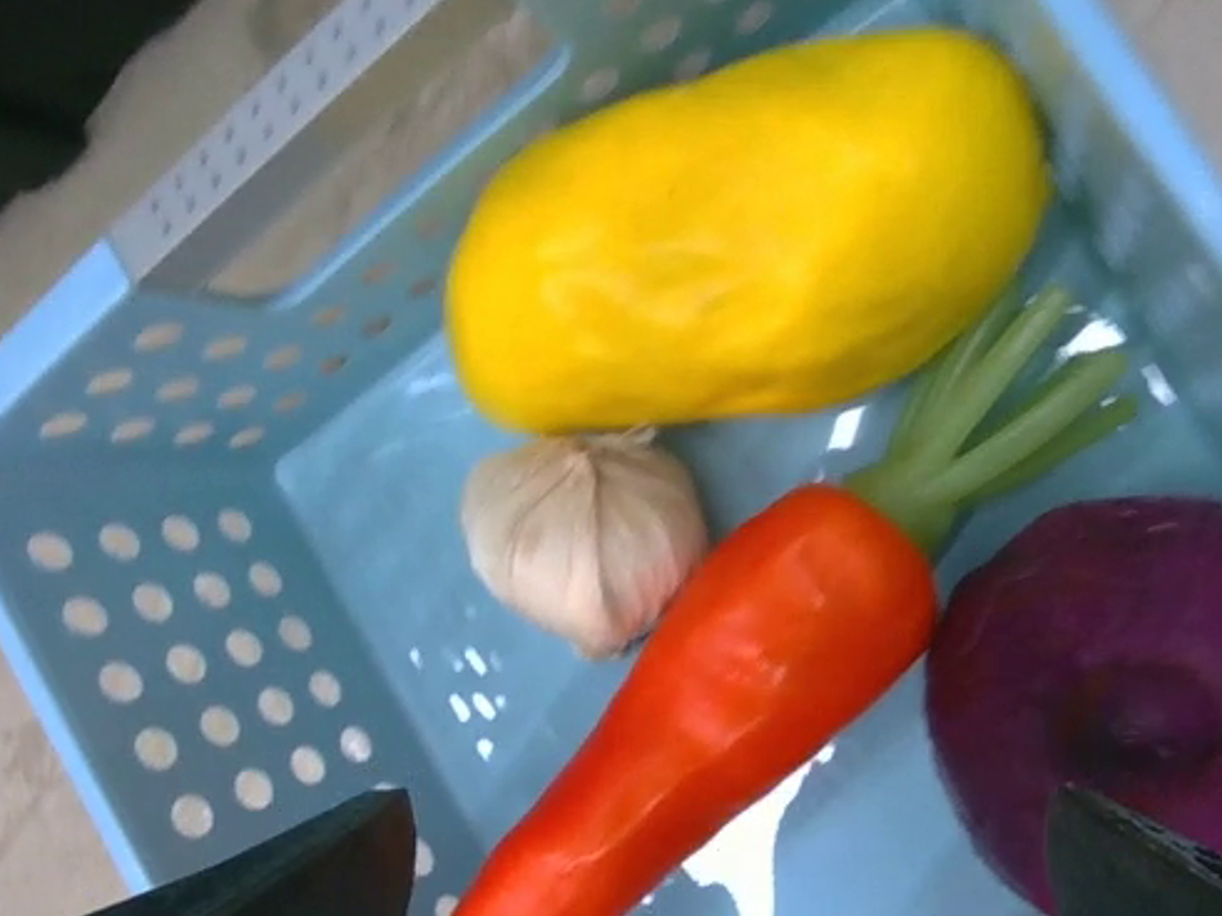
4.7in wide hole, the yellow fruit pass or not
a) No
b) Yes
b)
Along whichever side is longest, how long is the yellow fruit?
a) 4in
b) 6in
a)
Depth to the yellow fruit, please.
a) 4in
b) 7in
b)
